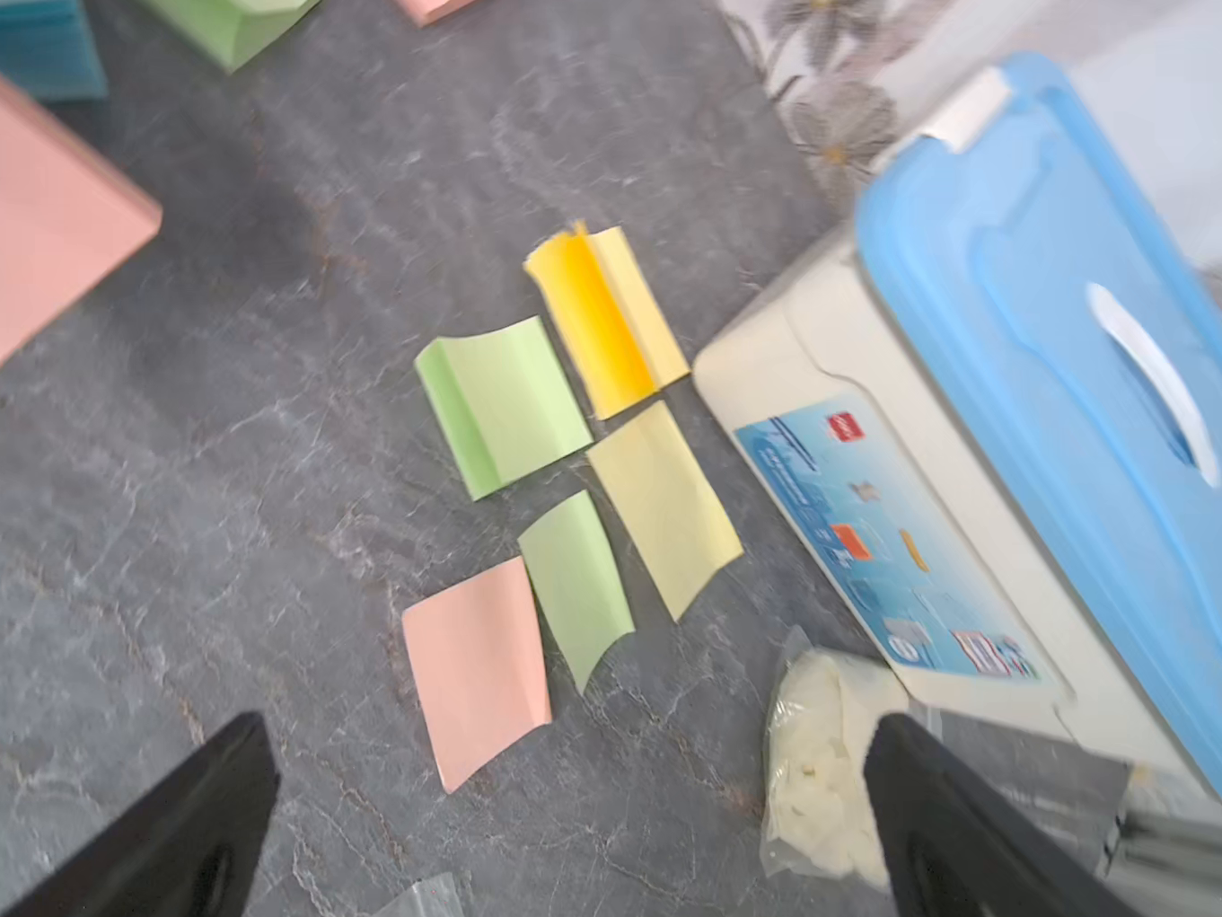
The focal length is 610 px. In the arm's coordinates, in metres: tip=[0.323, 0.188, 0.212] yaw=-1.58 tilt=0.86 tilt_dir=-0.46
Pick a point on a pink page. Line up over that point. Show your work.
Pink page: at (471, 631)
Going straight down, the gripper lands at: (360, 648)
Gap right in the image: about 0.051 m
Gap up in the image: about 0.006 m
Image right, in the arm's axes = (cos(yaw), sin(yaw)) = (cos(-1.58), sin(-1.58)) = (-0.009, -1.000)
Image up, in the arm's axes = (-sin(yaw), cos(yaw)) = (1.000, -0.009)
Move = gap right * image right + gap up * image up = 0.051 * (-0.009, -1.000) + 0.006 * (1.000, -0.009) = (0.006, -0.051) m
New position = tip + move = (0.323, 0.188) + (0.006, -0.051) = (0.329, 0.137) m
Distance to move = sqrt(0.006^2 + (-0.051)^2) = 0.051 m
Lined up before moving (within 0.02 m)? 0.051 >= 0.02, so no
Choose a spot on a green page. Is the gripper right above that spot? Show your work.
Green page: at (567, 552)
Going straight down, the gripper lands at: (360, 648)
Gap right in the image: about 0.103 m
Gap up in the image: about 0.043 m
Image right, in the arm's axes = (cos(yaw), sin(yaw)) = (cos(-1.58), sin(-1.58)) = (-0.009, -1.000)
Image up, in the arm's axes = (-sin(yaw), cos(yaw)) = (1.000, -0.009)
Move = gap right * image right + gap up * image up = 0.103 * (-0.009, -1.000) + 0.043 * (1.000, -0.009) = (0.042, -0.103) m
New position = tip + move = (0.323, 0.188) + (0.042, -0.103) = (0.365, 0.085) m
Distance to move = sqrt(0.042^2 + (-0.103)^2) = 0.111 m
Lined up (within 0.02 m)? 0.111 >= 0.02, so no
